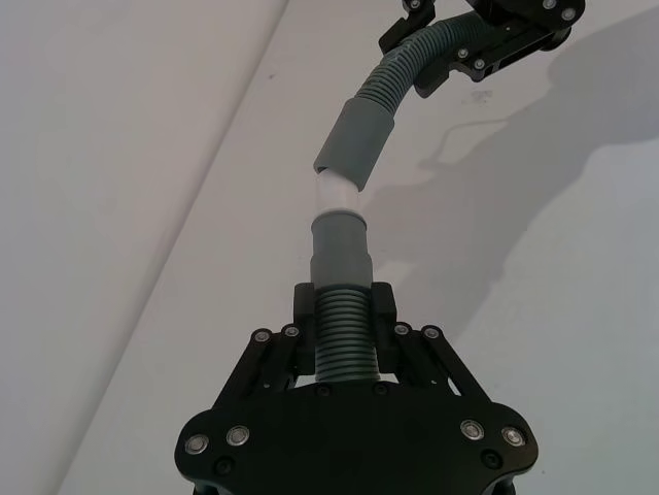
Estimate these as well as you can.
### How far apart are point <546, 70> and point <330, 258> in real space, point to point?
0.337 metres.

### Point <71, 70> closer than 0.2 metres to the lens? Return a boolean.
False

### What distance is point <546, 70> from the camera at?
0.371 metres.

